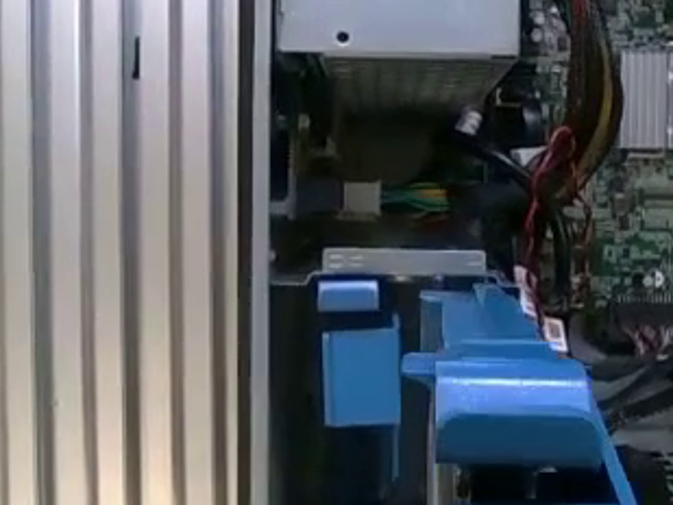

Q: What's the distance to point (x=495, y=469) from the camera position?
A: 9.7 cm.
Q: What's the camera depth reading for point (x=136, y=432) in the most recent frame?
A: 39.0 cm.
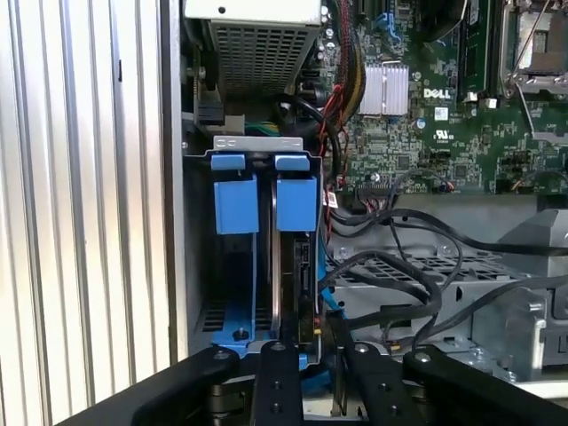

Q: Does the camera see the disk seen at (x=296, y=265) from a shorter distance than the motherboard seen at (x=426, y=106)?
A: Yes.
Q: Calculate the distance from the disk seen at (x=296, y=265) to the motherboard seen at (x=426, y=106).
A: 22.3 cm.
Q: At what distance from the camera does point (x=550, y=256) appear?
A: 26.0 cm.
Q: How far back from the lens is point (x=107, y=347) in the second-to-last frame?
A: 39.0 cm.
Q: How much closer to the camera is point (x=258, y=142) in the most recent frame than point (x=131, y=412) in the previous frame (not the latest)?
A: 21.8 cm.
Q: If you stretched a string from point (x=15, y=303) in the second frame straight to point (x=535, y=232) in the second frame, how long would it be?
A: 43.9 cm.
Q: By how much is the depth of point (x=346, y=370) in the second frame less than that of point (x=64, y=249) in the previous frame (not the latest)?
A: 28.7 cm.
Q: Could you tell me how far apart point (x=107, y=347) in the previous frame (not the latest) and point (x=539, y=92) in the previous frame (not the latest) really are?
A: 21.7 cm.
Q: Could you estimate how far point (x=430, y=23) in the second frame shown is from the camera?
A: 27.2 cm.
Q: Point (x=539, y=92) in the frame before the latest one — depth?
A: 35.3 cm.
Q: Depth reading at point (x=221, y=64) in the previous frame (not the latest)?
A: 38.7 cm.
